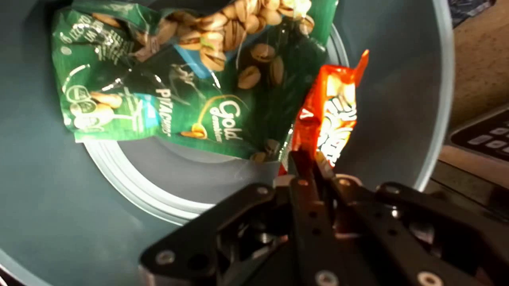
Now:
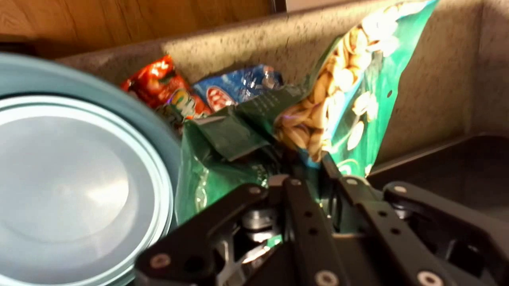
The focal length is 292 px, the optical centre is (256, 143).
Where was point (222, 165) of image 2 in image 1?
moved
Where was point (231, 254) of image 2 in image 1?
on the gripper
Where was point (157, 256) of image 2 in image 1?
on the gripper
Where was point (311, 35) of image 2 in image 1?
out of view
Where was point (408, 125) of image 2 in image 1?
out of view
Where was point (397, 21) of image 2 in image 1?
out of view
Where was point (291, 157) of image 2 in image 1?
moved
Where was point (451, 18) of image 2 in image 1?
out of view
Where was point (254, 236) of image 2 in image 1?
moved
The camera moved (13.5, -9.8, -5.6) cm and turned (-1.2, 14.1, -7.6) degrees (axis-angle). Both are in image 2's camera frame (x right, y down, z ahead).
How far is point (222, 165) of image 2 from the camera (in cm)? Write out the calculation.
Same point in image 1: it moved, so can't triangulate
Estimated depth ~ 15.6 cm
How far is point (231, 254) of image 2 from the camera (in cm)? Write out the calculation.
Same point in image 1: it moves with the camera, so can't triangulate
Estimated depth ~ 11.1 cm
